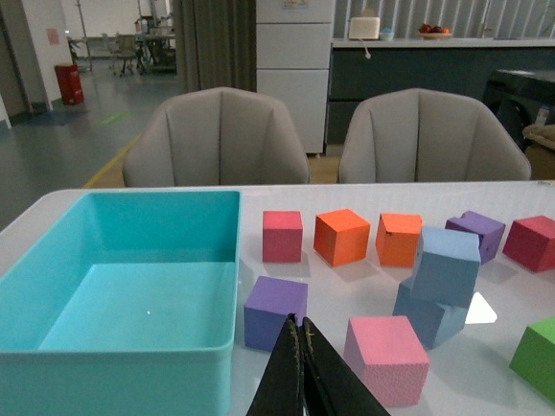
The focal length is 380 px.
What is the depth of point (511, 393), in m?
0.380
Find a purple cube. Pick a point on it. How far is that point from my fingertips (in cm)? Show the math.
Where the fingertips would meet: pixel (286, 315), depth ≈ 10.2 cm
Purple cube: pixel (490, 230), depth ≈ 54.3 cm
Forward = object depth - fingertip depth = 54.3 - 10.2 = 44.1 cm
Right of the fingertips ≈ 33.1 cm
Down from the fingertips ≈ -2.8 cm
Distance = √(forward² + right² + down²) = √(44.1² + 33.1² + (-2.8)²) = 55.2 cm
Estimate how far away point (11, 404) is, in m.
0.333
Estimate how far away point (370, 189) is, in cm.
83.6
